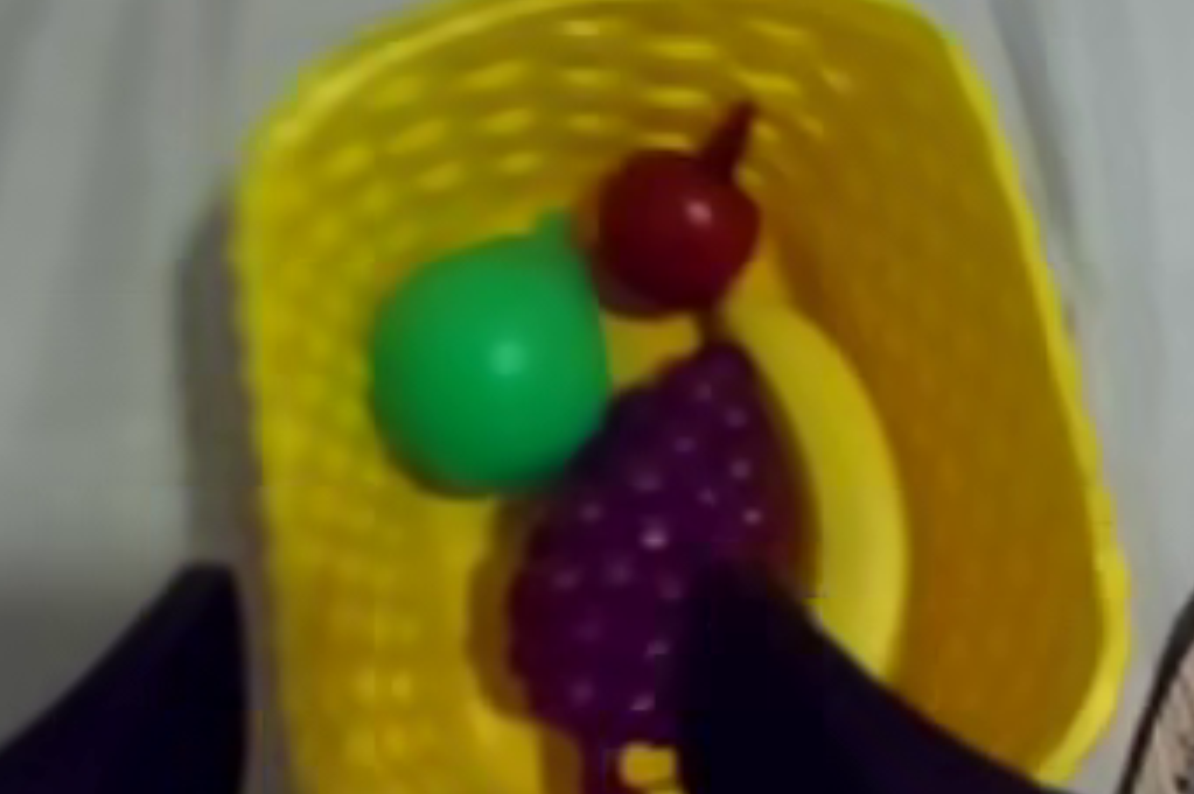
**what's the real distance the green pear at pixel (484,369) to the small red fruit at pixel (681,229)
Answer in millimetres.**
74 mm.

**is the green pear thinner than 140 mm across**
Yes.

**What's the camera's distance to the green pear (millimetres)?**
366 mm.

